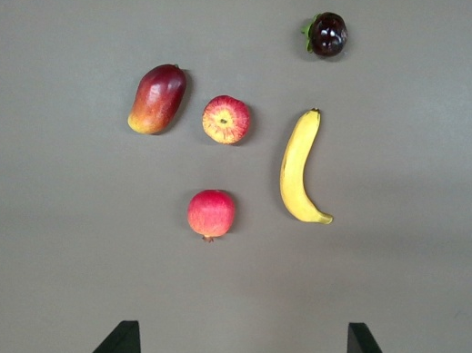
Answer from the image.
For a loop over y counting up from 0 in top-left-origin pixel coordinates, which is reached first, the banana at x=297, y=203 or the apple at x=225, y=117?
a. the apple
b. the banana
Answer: a
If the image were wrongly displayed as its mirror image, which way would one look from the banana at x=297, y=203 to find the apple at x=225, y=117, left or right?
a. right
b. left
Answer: a
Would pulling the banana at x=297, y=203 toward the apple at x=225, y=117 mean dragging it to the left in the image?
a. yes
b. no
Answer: a
